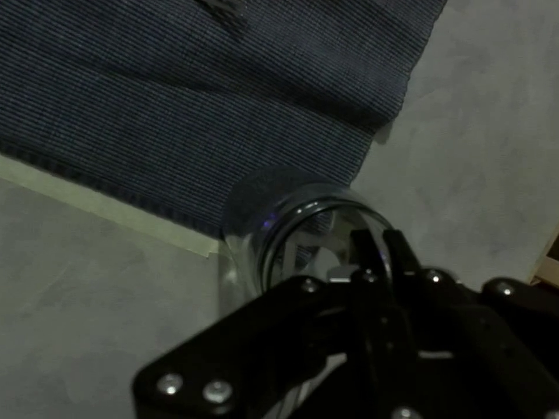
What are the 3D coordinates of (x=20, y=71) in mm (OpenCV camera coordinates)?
(-156, -83, 269)

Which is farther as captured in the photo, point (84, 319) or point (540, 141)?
point (540, 141)

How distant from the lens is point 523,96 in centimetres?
34.9

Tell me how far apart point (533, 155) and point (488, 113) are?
6.1 centimetres

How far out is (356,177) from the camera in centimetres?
33.4

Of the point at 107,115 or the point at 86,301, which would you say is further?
the point at 86,301

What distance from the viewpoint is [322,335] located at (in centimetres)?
12.1

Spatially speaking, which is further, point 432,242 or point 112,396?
point 432,242

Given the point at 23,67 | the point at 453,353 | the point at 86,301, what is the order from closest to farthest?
the point at 453,353, the point at 23,67, the point at 86,301

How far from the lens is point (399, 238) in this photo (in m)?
0.156

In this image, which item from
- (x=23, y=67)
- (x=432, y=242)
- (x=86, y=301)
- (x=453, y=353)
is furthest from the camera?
(x=432, y=242)

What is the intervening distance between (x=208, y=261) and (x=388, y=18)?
0.219 m

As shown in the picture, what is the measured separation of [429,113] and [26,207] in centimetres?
29.6

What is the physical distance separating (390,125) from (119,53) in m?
0.198

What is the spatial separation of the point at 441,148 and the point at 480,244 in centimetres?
9.7

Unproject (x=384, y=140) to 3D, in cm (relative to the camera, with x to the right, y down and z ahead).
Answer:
(8.3, -5.4, 33.1)

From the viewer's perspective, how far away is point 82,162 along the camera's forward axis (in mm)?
286

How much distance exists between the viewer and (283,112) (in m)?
0.307

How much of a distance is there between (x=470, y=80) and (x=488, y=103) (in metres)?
0.027

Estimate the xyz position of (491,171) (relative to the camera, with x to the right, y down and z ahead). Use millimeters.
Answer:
(182, -33, 357)

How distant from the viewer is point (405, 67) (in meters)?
0.316

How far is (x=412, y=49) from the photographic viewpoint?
0.313m

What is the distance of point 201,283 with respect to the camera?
0.322m
